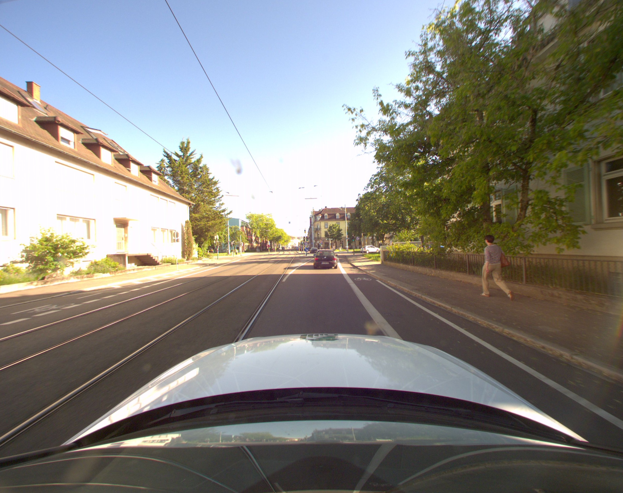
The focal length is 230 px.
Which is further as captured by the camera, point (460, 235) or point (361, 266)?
point (361, 266)

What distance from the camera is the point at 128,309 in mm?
6313

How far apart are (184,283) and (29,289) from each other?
22.2 ft

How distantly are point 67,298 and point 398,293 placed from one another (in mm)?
12170

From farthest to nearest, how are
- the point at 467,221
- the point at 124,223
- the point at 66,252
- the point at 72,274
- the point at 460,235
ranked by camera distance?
the point at 124,223 → the point at 72,274 → the point at 66,252 → the point at 460,235 → the point at 467,221

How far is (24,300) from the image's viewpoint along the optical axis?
8.65 meters

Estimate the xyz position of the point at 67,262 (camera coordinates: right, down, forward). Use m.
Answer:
(-14.06, 0.99, 13.20)

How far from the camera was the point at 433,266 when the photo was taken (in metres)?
11.1

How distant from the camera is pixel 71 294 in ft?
32.4

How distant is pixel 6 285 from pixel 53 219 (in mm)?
5373

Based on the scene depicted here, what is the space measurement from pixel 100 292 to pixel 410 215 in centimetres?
2405

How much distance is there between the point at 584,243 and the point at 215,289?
12010 millimetres

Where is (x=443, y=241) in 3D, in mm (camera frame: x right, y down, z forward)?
(5432, -141, 9957)

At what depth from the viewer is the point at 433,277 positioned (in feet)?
33.4

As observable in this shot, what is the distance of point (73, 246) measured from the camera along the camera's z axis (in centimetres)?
1311

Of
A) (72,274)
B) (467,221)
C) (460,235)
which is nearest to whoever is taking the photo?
(467,221)

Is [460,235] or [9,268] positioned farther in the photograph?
[9,268]

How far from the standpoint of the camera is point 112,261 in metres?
15.5

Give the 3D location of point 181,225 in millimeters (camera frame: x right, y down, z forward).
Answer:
(-16196, -2264, 28017)

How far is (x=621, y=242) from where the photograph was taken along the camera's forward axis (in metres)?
6.04

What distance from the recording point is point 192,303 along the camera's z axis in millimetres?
6629

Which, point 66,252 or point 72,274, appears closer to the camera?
point 66,252

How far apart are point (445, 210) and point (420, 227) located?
181 inches
